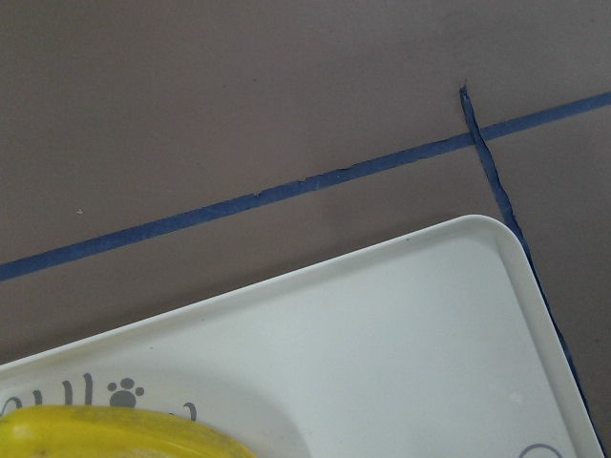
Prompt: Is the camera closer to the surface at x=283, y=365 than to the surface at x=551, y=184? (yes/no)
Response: Yes.

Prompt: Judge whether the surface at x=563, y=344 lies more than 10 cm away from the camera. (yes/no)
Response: Yes.

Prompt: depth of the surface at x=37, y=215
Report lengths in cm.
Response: 27.4

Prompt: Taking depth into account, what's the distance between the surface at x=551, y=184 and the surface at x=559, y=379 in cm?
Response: 13.7

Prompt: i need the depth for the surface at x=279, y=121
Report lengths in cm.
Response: 30.5

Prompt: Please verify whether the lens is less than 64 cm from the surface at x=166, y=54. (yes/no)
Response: Yes.

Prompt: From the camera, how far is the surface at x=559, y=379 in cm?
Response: 29.5

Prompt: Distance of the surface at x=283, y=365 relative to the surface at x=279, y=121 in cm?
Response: 16.2

